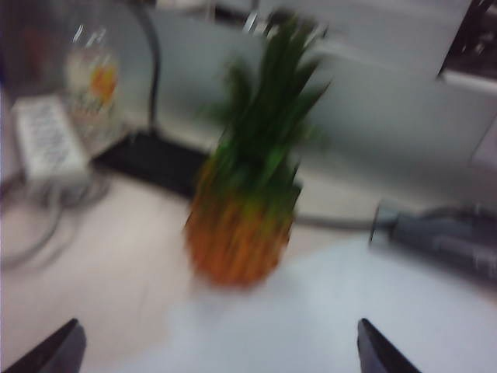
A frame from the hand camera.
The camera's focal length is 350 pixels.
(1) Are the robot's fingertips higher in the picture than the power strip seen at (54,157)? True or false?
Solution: False.
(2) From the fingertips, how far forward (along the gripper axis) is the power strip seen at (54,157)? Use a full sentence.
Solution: Counting only the direction the gripper points, the power strip seen at (54,157) is ahead of the jaw tips by 27 cm.
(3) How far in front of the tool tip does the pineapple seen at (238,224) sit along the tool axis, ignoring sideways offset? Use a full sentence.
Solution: Projected onto the approach axis, the distance from the fingertips to the pineapple seen at (238,224) comes to 16 cm.
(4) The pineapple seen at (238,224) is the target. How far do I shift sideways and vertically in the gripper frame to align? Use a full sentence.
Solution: To line the gripper up with the pineapple seen at (238,224) in its own frame, it should move 1 cm left and 9 cm down.
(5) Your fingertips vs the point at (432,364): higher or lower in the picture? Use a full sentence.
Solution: In the picture, the fingertips appear higher than the point at (432,364).
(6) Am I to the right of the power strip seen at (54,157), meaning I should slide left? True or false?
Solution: True.
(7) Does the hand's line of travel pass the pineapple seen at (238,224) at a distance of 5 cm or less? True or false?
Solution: False.
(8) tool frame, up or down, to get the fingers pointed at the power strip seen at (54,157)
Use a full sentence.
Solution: To aim directly at the power strip seen at (54,157), the end effector must shift, in its own frame, down.
